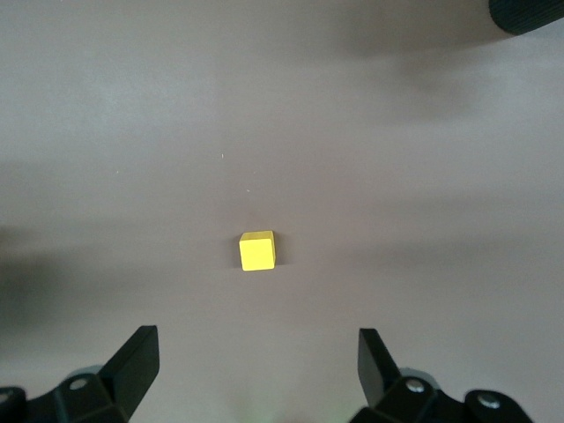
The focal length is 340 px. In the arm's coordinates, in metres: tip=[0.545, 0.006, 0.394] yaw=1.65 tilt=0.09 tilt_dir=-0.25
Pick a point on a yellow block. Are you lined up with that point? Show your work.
Yellow block: at (256, 244)
Spot straight below the gripper: (281, 201)
Gap right in the image ≈ -0.039 m
Gap up in the image ≈ -0.056 m
Image right, in the arm's axes = (cos(yaw), sin(yaw)) = (cos(1.65), sin(1.65)) = (-0.079, 0.997)
Image up, in the arm's axes = (-sin(yaw), cos(yaw)) = (-0.997, -0.079)
Move = gap right * image right + gap up * image up = -0.039 * (-0.079, 0.997) + (-0.056) * (-0.997, -0.079) = (0.059, -0.034) m
New position = tip + move = (0.545, 0.006) + (0.059, -0.034) = (0.604, -0.028) m
Length of the move = sqrt(0.059^2 + (-0.034)^2) = 0.068 m
Lined up (within 0.02 m)? 0.068 >= 0.02, so no
